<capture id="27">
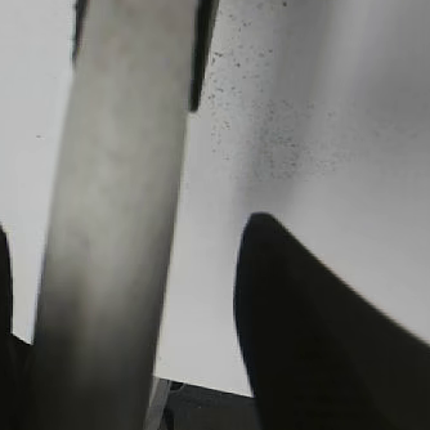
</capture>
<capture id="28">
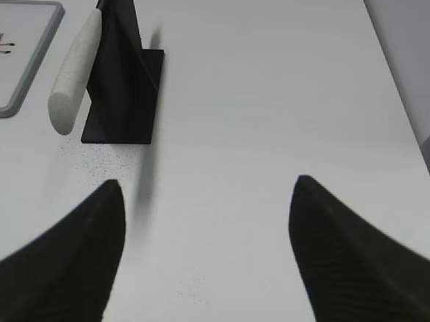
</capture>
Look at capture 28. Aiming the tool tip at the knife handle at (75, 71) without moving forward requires 10cm left and 0cm up.
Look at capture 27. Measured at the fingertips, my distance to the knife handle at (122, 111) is 5cm.
